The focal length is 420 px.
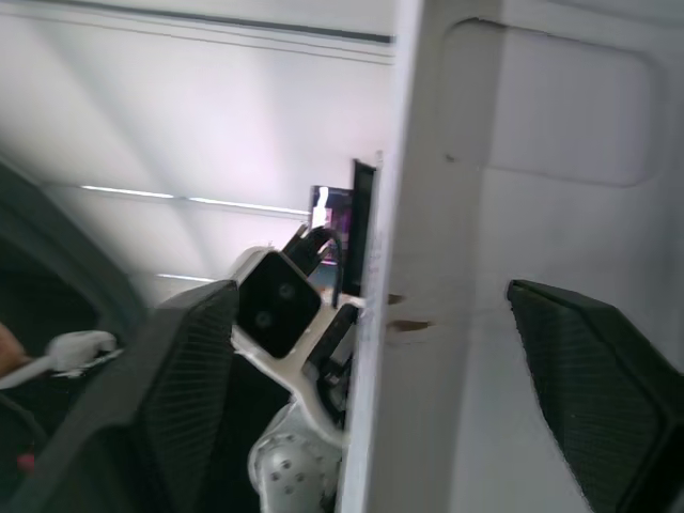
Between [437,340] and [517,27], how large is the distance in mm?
93

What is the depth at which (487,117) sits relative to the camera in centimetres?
11.9

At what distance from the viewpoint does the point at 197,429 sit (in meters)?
0.069

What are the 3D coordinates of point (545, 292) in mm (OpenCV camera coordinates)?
(44, 8, 88)

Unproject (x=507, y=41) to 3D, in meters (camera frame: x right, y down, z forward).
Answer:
(0.049, -0.062, 0.120)

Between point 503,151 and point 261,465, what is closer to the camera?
point 503,151

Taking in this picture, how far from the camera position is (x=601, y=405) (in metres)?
0.069

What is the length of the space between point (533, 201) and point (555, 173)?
10mm

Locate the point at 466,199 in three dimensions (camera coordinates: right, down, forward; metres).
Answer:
(0.036, -0.016, 0.118)

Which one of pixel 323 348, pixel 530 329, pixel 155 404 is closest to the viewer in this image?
pixel 155 404

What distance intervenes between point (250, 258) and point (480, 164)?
0.411 ft

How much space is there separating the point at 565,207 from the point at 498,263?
2.8 centimetres

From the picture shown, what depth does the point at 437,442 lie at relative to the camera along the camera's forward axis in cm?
11.6

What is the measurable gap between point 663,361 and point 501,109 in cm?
8.1

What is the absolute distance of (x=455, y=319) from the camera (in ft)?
0.365

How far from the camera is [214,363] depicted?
80 millimetres

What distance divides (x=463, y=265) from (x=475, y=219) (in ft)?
0.048

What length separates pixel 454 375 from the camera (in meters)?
0.113

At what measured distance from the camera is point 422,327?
0.110 m

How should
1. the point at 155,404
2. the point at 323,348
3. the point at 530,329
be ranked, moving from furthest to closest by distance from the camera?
the point at 323,348 → the point at 530,329 → the point at 155,404

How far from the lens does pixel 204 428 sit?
7.2 centimetres

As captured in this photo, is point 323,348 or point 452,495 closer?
point 452,495

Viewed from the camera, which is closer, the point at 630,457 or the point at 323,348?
the point at 630,457
